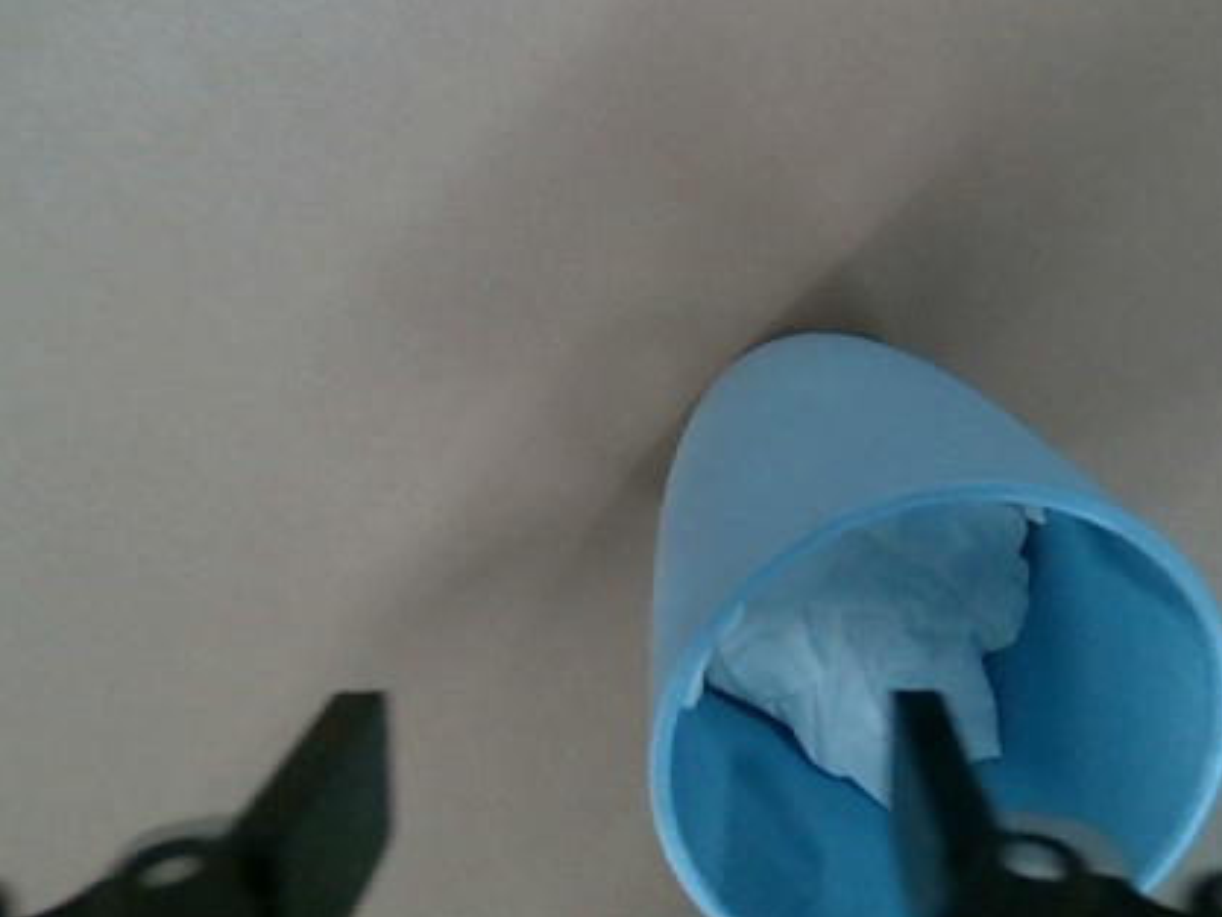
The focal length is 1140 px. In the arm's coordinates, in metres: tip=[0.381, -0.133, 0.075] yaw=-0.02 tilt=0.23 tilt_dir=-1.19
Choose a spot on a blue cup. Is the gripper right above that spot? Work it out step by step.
Blue cup: at (827, 435)
Going straight down, the gripper lands at: (638, 737)
Offset right in the image ≈ 0.030 m
Offset up in the image ≈ 0.040 m
Image right, in the arm's axes = (cos(yaw), sin(yaw)) = (cos(-0.02), sin(-0.02)) = (1.000, -0.020)
Image up, in the arm's axes = (-sin(yaw), cos(yaw)) = (0.020, 1.000)
Move = offset right * image right + offset up * image up = 0.030 * (1.000, -0.020) + 0.040 * (0.020, 1.000) = (0.031, 0.039) m
Goal = tip + move = (0.381, -0.133) + (0.031, 0.039) = (0.412, -0.094) m
Length of the move = sqrt(0.031^2 + 0.039^2) = 0.050 m
Lined up (within 0.02 m)? 0.050 >= 0.02, so no
